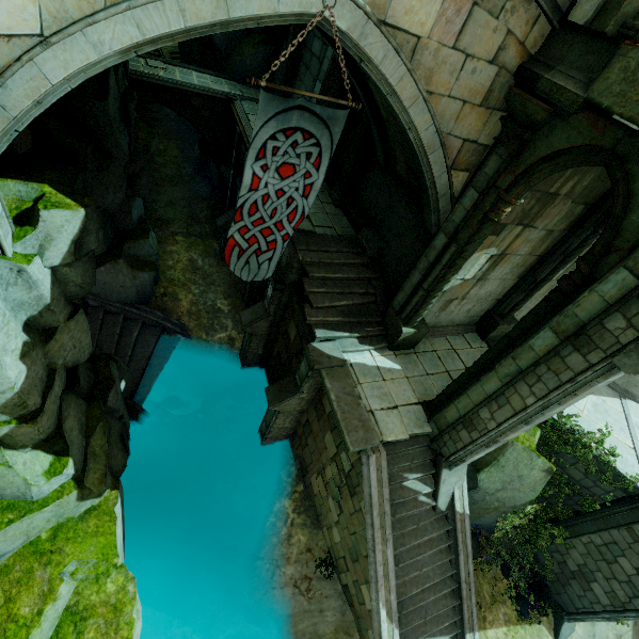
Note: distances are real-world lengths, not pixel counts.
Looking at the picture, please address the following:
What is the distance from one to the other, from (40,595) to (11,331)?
505cm

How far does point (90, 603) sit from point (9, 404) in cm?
438

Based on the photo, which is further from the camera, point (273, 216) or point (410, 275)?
point (410, 275)

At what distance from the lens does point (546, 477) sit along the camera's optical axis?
10045 millimetres

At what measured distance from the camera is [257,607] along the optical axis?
973 cm

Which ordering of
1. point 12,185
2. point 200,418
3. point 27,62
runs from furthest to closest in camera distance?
point 200,418, point 12,185, point 27,62

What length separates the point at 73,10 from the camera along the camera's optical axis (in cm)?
412

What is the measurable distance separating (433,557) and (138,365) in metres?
11.4

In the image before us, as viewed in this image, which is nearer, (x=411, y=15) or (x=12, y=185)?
(x=411, y=15)

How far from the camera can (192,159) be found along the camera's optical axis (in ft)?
69.7

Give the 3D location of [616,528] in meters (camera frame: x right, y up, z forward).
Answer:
(7.64, -5.39, 8.89)

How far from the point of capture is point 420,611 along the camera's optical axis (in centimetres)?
871

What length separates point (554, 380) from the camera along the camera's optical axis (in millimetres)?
6294

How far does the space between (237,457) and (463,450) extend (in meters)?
7.86

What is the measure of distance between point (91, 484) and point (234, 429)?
5.72m

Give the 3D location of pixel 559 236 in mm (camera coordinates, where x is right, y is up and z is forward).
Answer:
(6756, 2344, 9692)

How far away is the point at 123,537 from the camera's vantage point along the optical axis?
8.86 metres

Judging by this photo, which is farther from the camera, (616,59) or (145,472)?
(145,472)

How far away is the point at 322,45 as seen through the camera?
45.0 feet

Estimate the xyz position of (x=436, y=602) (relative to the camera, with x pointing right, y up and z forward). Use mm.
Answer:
(3054, -7369, 8945)

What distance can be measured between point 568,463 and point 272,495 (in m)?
9.57

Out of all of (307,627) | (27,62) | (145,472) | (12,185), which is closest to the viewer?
(27,62)

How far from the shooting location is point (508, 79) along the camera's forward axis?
21.5 feet
